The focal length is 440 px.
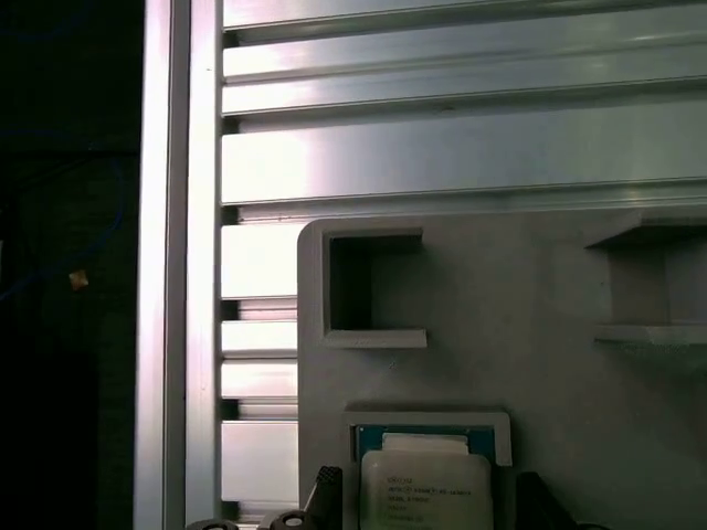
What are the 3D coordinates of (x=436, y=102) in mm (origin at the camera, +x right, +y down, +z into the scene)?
(34, -70, 180)

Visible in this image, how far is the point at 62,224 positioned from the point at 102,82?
0.39 metres

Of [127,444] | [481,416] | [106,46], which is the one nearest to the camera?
[481,416]

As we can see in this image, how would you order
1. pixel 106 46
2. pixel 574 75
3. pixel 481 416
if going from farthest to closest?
1. pixel 106 46
2. pixel 574 75
3. pixel 481 416

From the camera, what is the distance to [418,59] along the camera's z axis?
0.18 meters

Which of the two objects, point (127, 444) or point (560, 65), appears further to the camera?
point (127, 444)

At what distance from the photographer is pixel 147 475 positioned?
176mm

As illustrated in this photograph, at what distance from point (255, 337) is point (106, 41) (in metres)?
1.33

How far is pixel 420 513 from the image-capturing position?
0.13 m

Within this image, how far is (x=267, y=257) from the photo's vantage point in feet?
0.59

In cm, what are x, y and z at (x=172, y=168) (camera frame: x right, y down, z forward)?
(-7.8, -4.4, 18.8)

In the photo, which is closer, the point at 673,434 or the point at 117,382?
the point at 673,434

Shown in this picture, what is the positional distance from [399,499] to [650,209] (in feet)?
0.46

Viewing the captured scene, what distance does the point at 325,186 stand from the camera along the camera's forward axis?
0.593 feet

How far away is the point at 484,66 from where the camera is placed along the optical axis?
178mm

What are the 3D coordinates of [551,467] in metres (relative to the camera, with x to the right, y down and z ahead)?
(0.070, 0.070, 0.154)

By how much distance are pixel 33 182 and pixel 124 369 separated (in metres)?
0.55

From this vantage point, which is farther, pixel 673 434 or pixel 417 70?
pixel 417 70

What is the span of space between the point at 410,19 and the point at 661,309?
152 mm

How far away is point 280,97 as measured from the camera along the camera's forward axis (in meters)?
0.19

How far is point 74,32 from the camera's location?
46.26 inches

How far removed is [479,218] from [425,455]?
0.287 ft

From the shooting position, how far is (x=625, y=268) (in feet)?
0.52
